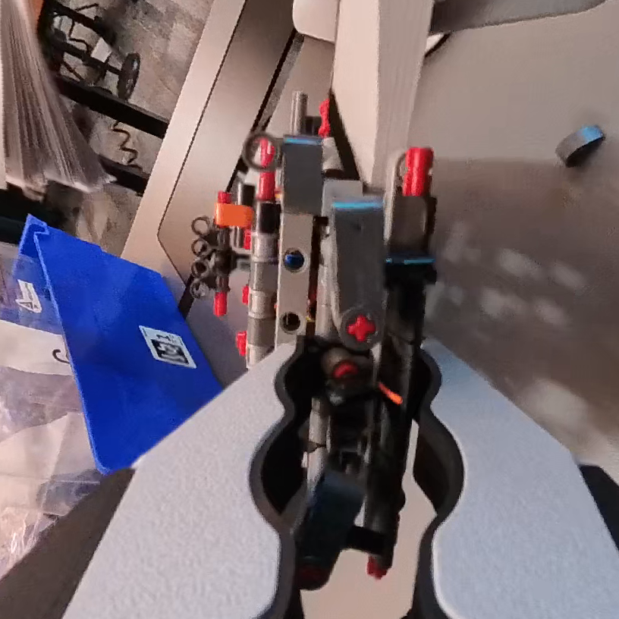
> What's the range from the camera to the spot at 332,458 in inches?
4.5
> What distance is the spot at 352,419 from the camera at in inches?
4.5
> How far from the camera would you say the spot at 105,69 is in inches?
143.2
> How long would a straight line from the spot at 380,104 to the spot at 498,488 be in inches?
2.8
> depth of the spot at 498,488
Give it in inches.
3.3
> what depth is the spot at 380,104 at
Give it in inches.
4.6
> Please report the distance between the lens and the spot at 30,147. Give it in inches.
11.4
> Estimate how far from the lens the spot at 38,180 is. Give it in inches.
11.8
